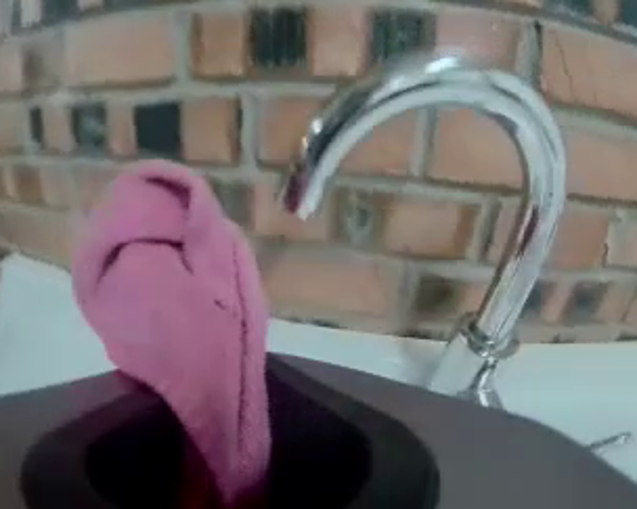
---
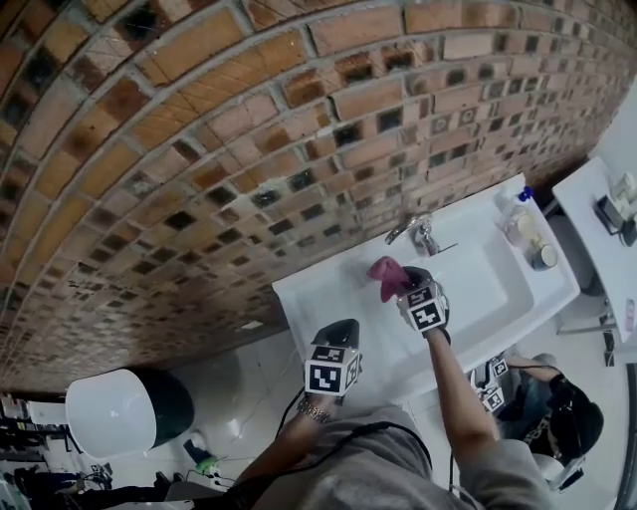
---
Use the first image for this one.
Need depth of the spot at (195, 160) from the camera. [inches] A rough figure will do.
9 inches.
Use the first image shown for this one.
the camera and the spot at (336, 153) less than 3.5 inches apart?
No.
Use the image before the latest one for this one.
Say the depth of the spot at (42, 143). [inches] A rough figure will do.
9 inches.
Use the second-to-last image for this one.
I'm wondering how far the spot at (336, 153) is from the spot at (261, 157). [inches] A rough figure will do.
4 inches.
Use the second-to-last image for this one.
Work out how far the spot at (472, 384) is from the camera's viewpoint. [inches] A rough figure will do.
8 inches.
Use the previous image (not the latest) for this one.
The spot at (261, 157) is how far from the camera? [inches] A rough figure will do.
9 inches.
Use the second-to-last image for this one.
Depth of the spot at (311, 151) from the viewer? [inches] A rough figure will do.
5 inches.
